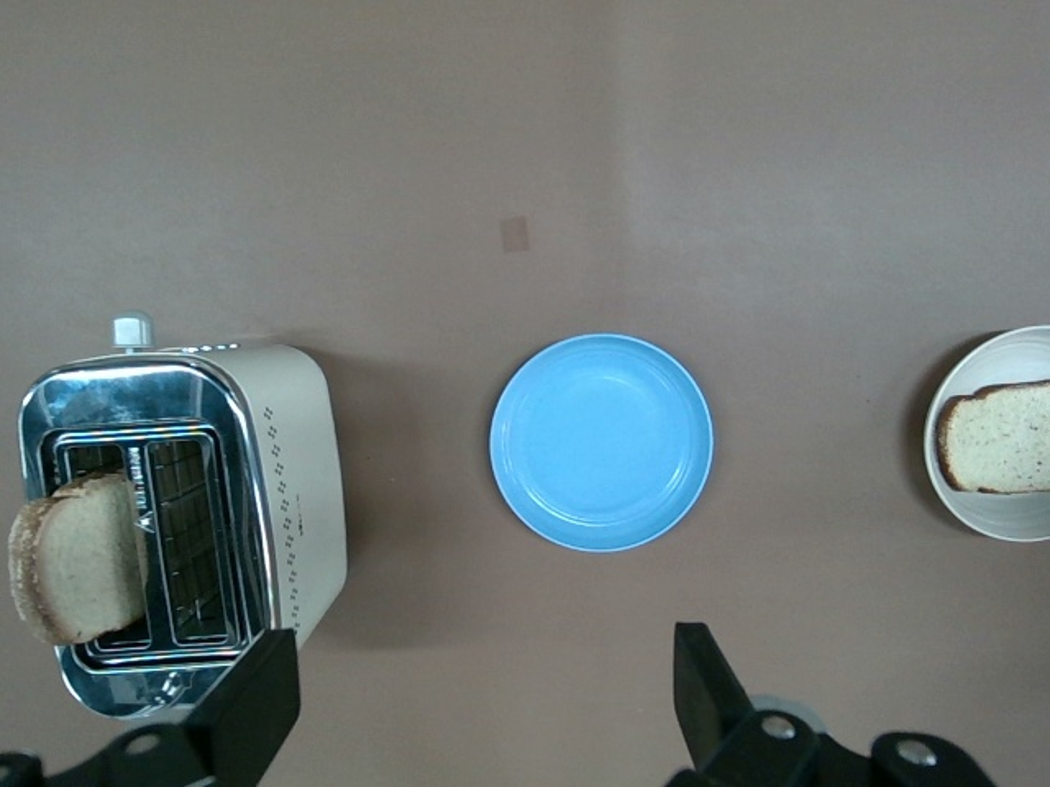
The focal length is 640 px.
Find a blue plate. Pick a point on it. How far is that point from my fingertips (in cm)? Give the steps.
Where the fingertips would meet: at (490, 640), depth ≈ 16.4 cm
Blue plate: at (602, 433), depth ≈ 58.3 cm
Ahead = object depth − fingertip depth = 58.3 − 16.4 = 41.9 cm
Right of the fingertips ≈ 7.7 cm
Down from the fingertips ≈ -3.2 cm
Total distance = √(ahead² + right² + down²) = √(41.9² + 7.7² + (-3.2)²) = 42.7 cm
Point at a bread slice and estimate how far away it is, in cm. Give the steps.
Pixel: (993, 433)
Opposite edges: (993, 386), (993, 492)
Size in the image = 492 − 386 = 106 px
Physical size ≈ 9.8 cm
Distance = focal length × physical size ÷ size in the image = 640 × 9.8 ÷ 106 = 59.2 cm
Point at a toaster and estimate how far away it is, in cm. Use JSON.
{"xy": [220, 430], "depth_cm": 40.3}
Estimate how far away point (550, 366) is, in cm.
56.6
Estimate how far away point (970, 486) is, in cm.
57.8
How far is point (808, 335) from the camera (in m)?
0.578
